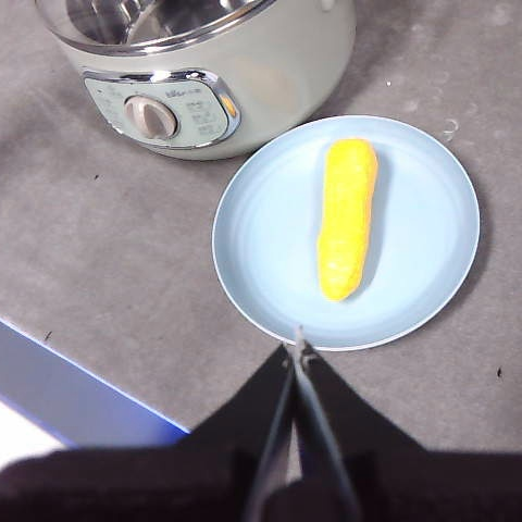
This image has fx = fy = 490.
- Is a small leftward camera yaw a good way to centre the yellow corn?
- No
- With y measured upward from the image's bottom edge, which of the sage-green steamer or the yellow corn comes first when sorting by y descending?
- The sage-green steamer
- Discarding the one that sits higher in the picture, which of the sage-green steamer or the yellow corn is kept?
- The yellow corn
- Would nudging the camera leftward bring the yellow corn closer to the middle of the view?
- No
